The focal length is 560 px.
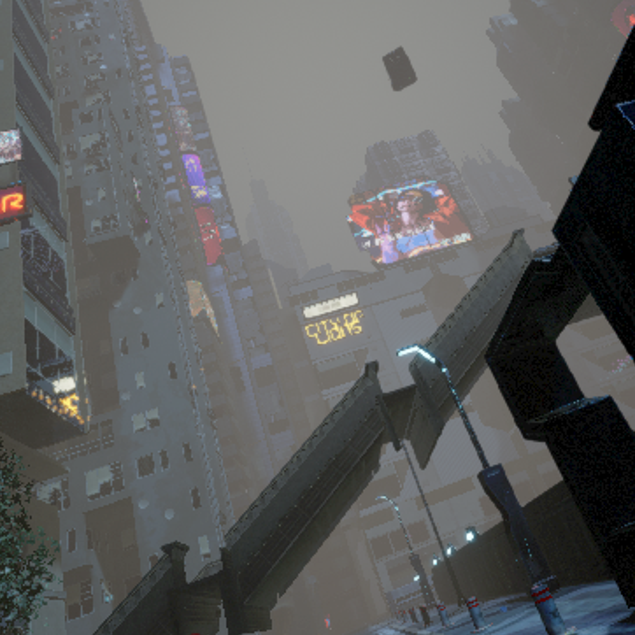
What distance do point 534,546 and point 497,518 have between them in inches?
2737

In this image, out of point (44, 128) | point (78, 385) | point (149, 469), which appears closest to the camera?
point (78, 385)

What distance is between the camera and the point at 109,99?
179 feet

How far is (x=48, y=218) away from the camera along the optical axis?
30615 millimetres

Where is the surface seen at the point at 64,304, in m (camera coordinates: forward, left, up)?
(29.24, 12.37, 0.81)

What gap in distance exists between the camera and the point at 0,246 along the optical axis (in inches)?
994

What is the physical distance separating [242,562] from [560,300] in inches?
469

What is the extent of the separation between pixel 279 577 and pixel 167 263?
107 feet

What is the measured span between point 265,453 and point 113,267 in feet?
123

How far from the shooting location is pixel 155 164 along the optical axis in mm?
58350

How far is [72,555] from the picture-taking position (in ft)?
119

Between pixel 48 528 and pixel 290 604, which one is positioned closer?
pixel 48 528

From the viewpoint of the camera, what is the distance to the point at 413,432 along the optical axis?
20.2 m

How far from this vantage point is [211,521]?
119ft

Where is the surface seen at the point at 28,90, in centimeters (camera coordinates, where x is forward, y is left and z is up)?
(3386, 1672, 1349)

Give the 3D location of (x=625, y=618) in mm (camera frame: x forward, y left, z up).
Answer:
(6496, -3623, -3487)

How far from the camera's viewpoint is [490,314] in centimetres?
1833

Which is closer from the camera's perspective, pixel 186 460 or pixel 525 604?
pixel 525 604

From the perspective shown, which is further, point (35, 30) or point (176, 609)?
point (35, 30)

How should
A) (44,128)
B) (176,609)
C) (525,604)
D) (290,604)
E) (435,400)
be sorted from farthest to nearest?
1. (290,604)
2. (44,128)
3. (435,400)
4. (176,609)
5. (525,604)

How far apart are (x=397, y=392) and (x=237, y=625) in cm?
703

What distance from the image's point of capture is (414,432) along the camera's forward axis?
783 inches

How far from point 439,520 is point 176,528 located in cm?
4985
